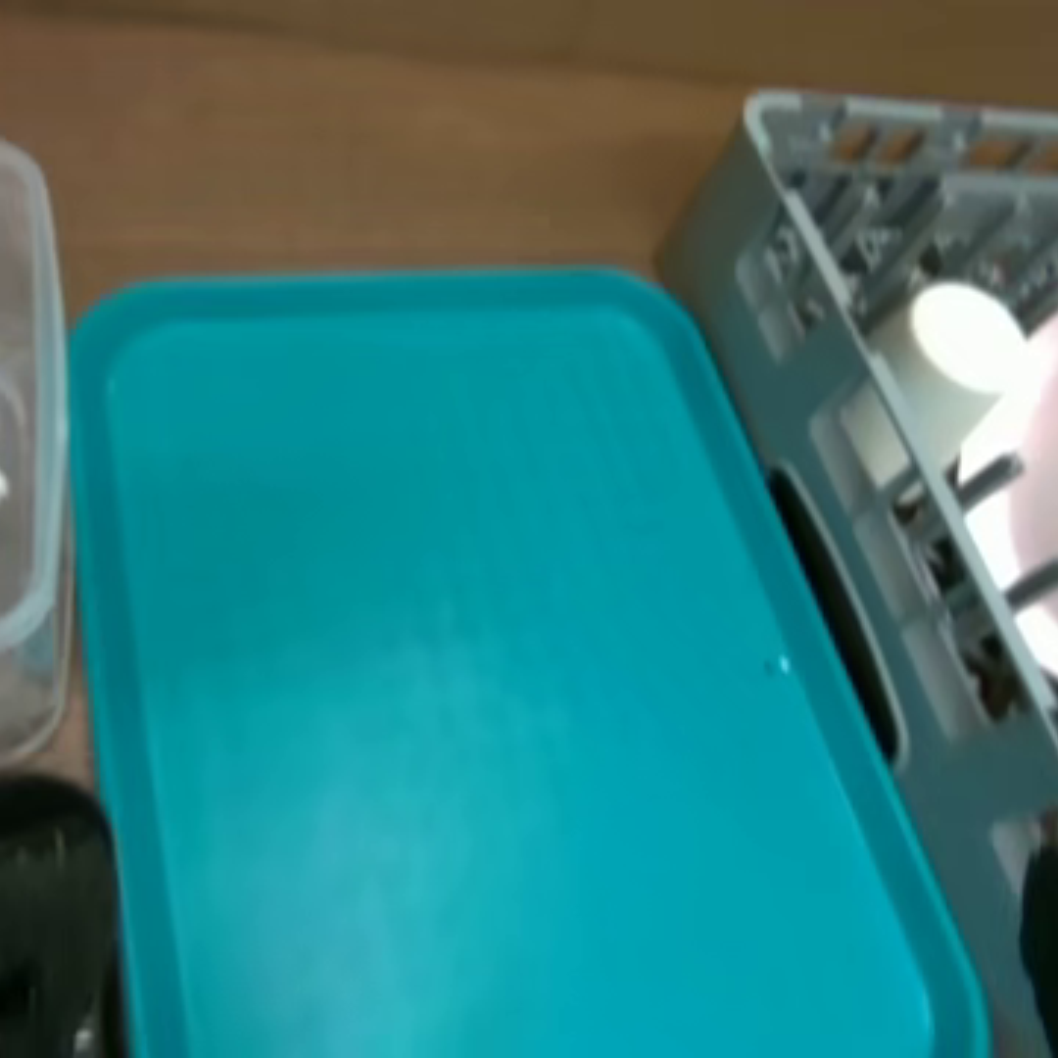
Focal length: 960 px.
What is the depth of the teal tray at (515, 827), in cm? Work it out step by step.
True size ≈ 30.5 cm
Edge pixels: (92, 683), (835, 661)
Size in the image = sqrt((835 - 92)^2 + (683 - 661)^2) = 743 px
Distance from the camera = focal length * true size / size in the image = 960 * 30.5 / 743 = 39.4 cm
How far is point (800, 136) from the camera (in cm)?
50.2
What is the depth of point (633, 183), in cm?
57.8
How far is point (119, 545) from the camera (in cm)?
37.0
